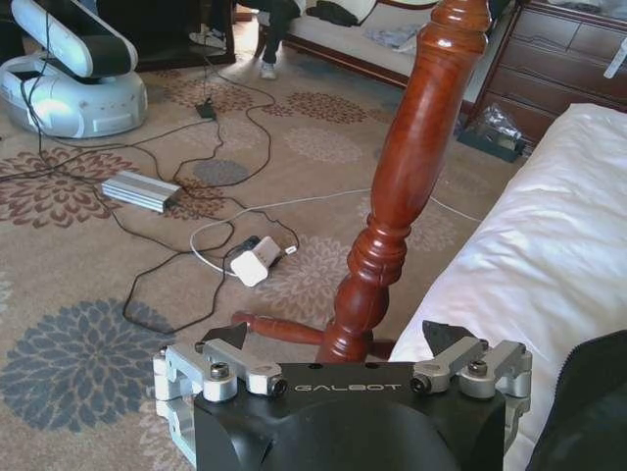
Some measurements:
point (333, 230) depth value: 1.57m
distance from point (471, 96) to point (606, 55): 0.81m
shallower of point (1, 222) and point (422, 164): point (422, 164)
depth at point (606, 55): 2.32m
point (472, 227) z distance from camera: 1.81m
point (506, 152) camera range: 2.60m
point (471, 96) distance from lens: 2.88m
